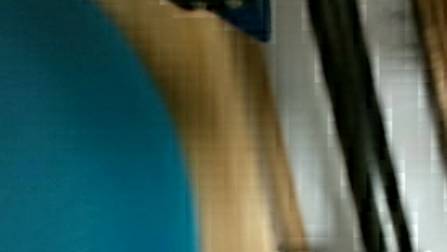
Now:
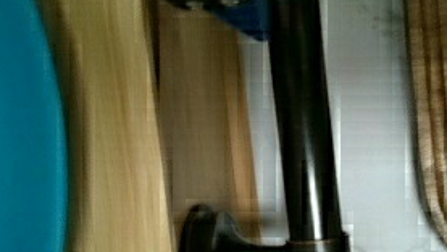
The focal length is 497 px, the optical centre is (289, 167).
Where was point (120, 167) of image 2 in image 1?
[221, 223]
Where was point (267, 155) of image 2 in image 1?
[304, 188]
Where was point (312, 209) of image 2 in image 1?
[387, 235]
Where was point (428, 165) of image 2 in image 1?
out of view
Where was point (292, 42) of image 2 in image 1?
[348, 82]
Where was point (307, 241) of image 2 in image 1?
out of view
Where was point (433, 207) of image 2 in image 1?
out of view
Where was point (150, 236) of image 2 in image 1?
out of view
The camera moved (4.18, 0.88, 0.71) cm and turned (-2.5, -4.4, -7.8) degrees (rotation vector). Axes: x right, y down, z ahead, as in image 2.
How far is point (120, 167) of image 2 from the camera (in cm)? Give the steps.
Match in image 1: (221, 223)
Lens distortion: small
With the camera's turn undone = (221, 223) rotated by (2.5, 4.4, 7.8) degrees = (254, 194)
Shift in x = 254 - 120 = 134 px
Pixels from centre = 254 - 289 = -35 px
Depth = (focal length · move right - pixels from centre · move ahead) / shift = (497 · 4.18 - (-35) · 0.71) / 134 = (2077.46 - (-24.85)) / 134 = 2102.31 / 134 = 15.7 cm
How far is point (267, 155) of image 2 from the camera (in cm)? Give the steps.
Match in image 1: (304, 188)
Lens distortion: small
With the camera's turn undone = (304, 188) rotated by (2.5, 4.4, 7.8) degrees = (341, 171)
Shift in x = 341 - 267 = 74 px
Pixels from centre = 341 - 289 = 52 px
Depth = (focal length · move right - pixels from centre · move ahead) / shift = (497 · 4.18 - 52 · 0.71) / 74 = (2077.46 - 36.92) / 74 = 2040.54 / 74 = 27.6 cm
